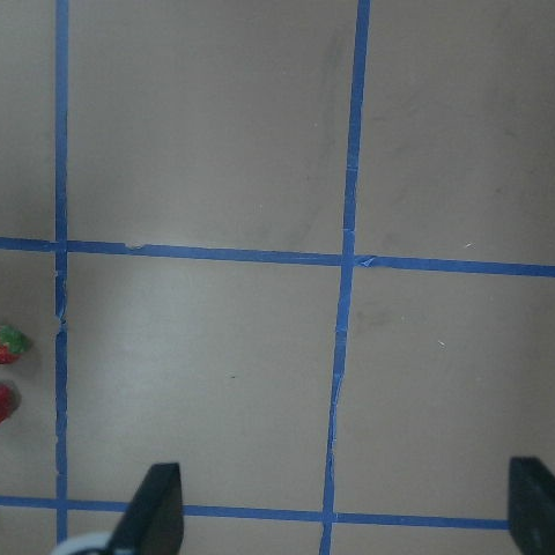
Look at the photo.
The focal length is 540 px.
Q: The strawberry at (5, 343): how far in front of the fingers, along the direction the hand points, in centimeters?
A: approx. 27.7 centimeters
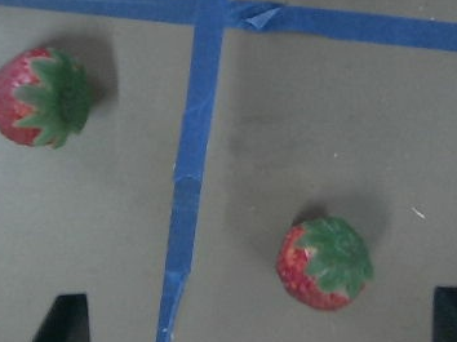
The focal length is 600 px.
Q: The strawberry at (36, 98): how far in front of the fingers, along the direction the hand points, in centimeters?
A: approx. 2.6 centimeters
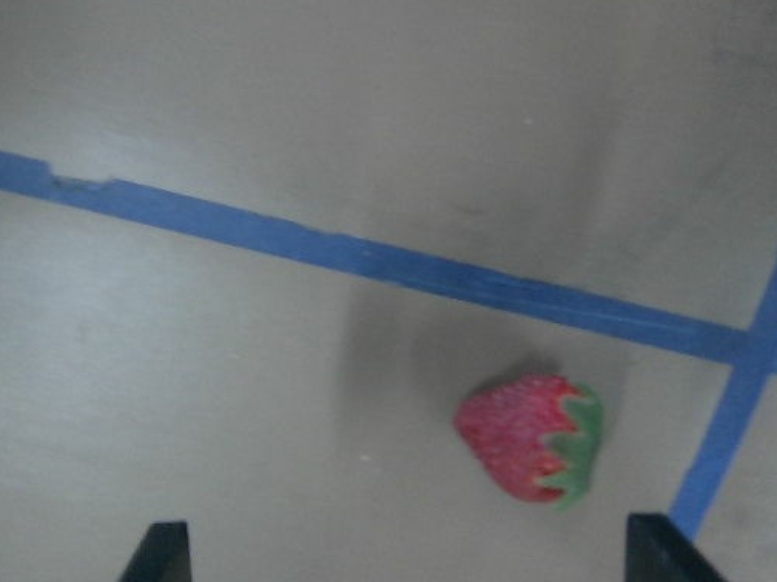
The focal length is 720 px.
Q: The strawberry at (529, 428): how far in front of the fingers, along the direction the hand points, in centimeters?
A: approx. 1.1 centimeters
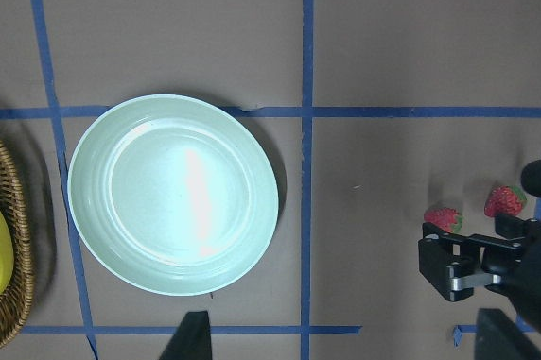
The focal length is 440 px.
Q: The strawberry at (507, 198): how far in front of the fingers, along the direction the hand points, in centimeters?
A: approx. 27.1 centimeters
